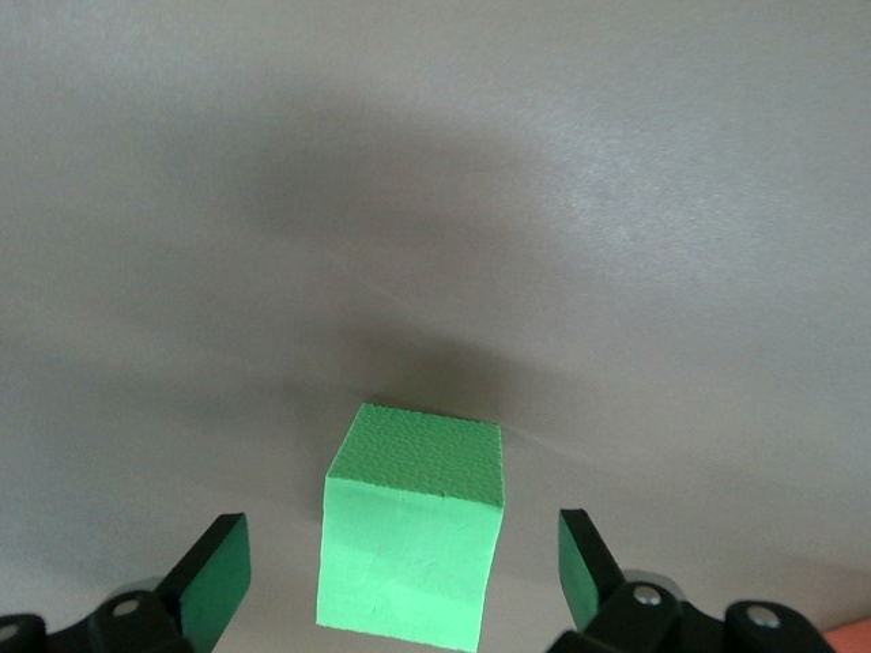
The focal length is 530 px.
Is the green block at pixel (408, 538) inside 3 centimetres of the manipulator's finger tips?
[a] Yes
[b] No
a
